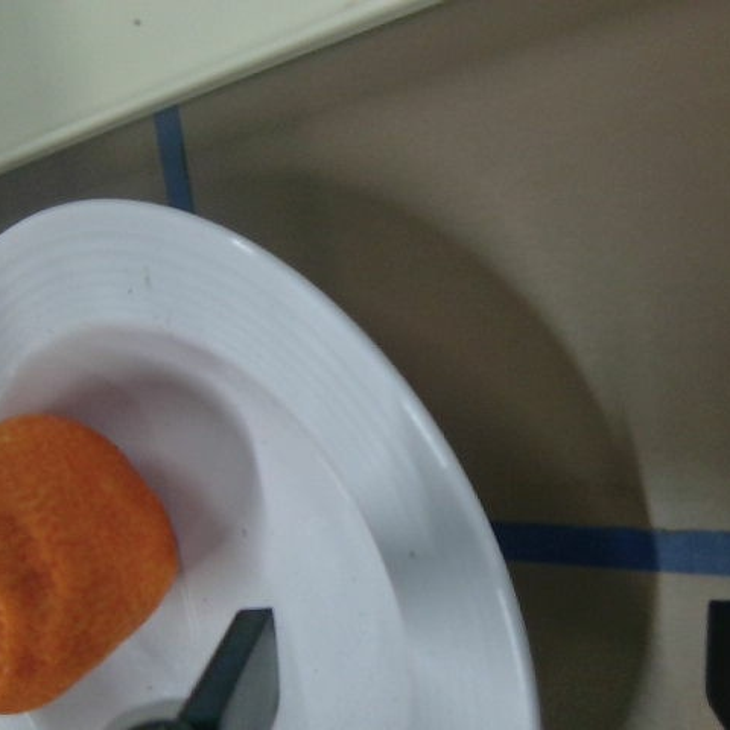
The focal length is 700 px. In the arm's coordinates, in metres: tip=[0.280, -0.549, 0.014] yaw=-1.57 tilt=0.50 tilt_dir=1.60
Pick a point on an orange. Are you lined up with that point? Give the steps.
Orange: pixel (61, 555)
Going straight down, the gripper lands at: (488, 624)
Gap right in the picture ≈ -0.104 m
Gap up in the picture ≈ 0.009 m
Picture right, in the arm's axes = (cos(yaw), sin(yaw)) = (cos(-1.57), sin(-1.57)) = (0.001, -1.000)
Picture up, in the arm's axes = (-sin(yaw), cos(yaw)) = (1.000, 0.001)
Move = gap right * picture right + gap up * picture up = -0.104 * (0.001, -1.000) + 0.009 * (1.000, 0.001) = (0.009, 0.104) m
Target = tip + move = (0.280, -0.549) + (0.009, 0.104) = (0.289, -0.445) m
Length of the move = sqrt(0.009^2 + 0.104^2) = 0.104 m
Lined up (within 0.02 m)? 0.104 >= 0.02, so no
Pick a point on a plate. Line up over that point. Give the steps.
Plate: pixel (318, 498)
Going straight down, the gripper lands at: (488, 624)
Gap right in the picture ≈ -0.049 m
Gap up in the picture ≈ 0.022 m
Picture right, in the arm's axes = (cos(yaw), sin(yaw)) = (cos(-1.57), sin(-1.57)) = (0.001, -1.000)
Picture up, in the arm's axes = (-sin(yaw), cos(yaw)) = (1.000, 0.001)
Move = gap right * picture right + gap up * picture up = -0.049 * (0.001, -1.000) + 0.022 * (1.000, 0.001) = (0.022, 0.049) m
Target = tip + move = (0.280, -0.549) + (0.022, 0.049) = (0.302, -0.500) m
Length of the move = sqrt(0.022^2 + 0.049^2) = 0.054 m
Already lined up (within 0.02 m)? 0.054 >= 0.02, so no
